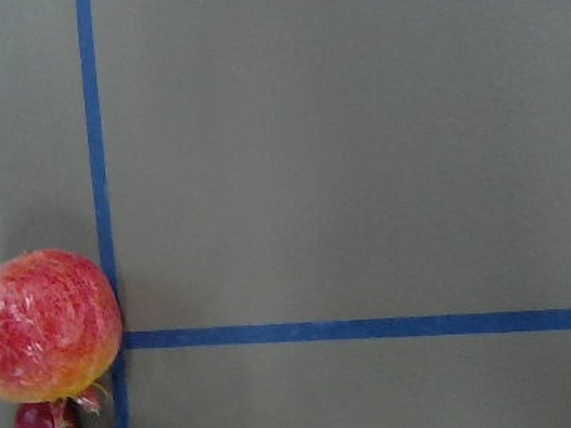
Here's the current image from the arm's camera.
Does pixel 201,400 fall at a range of less than 88 cm from the camera? Yes or no?
Yes
Distance of pixel 177,318 from camera < 80 cm? Yes or no?
Yes
Distance of pixel 147,134 from the lens, in cm?
39.6
From where the camera is, is pixel 544,284 the more distant one compared to pixel 171,320? Yes or no?
No
What is the depth value of pixel 280,193, in cm?
36.9
what depth is pixel 158,275 at
[cm]
39.4
